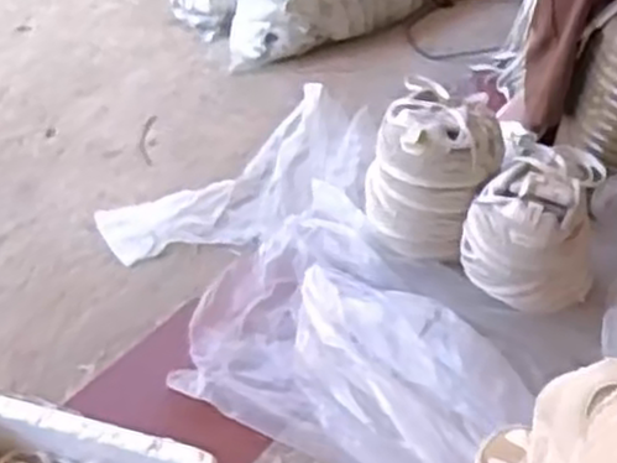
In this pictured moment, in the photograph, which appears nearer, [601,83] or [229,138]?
[601,83]

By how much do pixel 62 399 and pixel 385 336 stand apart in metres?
0.385

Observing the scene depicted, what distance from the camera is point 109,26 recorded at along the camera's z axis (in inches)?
67.44

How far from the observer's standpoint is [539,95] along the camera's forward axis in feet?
4.226

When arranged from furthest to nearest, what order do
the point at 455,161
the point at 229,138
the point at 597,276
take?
the point at 229,138
the point at 597,276
the point at 455,161

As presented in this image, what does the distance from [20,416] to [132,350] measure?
0.892ft

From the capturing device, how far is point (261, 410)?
1.063 meters

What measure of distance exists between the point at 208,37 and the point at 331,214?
586 millimetres

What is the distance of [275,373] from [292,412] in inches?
2.15

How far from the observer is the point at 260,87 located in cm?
160.0

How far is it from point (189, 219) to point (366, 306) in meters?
0.351

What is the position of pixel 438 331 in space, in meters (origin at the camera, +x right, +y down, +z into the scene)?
(0.142, 0.108, 0.983)

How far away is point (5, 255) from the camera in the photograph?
1.283 meters

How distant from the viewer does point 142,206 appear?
4.432 ft

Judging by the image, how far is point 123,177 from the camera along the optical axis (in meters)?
1.408

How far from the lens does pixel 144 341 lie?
3.802 ft

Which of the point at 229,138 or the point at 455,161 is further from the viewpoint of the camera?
the point at 229,138

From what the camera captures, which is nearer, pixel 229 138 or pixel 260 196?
pixel 260 196

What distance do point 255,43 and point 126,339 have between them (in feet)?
2.096

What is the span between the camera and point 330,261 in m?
1.167

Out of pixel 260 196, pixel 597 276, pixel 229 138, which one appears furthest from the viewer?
pixel 229 138

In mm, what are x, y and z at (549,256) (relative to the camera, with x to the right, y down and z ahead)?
(272, 28, 1008)

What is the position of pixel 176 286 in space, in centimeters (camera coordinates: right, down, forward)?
(-17.7, 7.4, 125.9)
